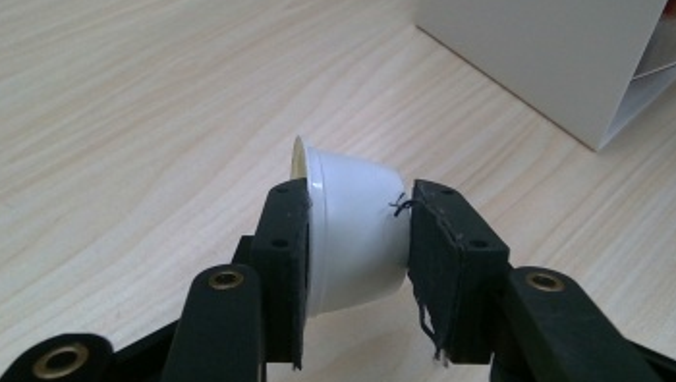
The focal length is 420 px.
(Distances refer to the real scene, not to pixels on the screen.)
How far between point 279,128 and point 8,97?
0.506ft

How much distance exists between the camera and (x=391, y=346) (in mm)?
162

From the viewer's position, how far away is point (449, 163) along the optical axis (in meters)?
0.207

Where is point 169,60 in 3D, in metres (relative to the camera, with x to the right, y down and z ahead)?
(-0.099, -0.076, 0.243)

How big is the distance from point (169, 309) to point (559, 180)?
18.6 cm

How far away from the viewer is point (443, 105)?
0.744 ft

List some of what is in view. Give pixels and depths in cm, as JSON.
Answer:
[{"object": "small white cup", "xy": [352, 232], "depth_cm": 10.0}]

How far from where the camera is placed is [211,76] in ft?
0.775

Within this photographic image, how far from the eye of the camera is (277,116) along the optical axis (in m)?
0.221

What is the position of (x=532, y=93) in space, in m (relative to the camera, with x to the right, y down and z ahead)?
(0.101, -0.051, 0.221)

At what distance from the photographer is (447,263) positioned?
0.082 m

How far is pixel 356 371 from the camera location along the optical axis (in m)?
0.158

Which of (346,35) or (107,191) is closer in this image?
(107,191)

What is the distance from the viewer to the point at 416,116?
22.2 centimetres

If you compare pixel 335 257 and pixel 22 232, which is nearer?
pixel 335 257

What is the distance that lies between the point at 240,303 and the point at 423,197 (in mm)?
52

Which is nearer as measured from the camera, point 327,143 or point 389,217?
point 389,217

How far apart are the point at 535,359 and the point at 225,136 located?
7.26 inches
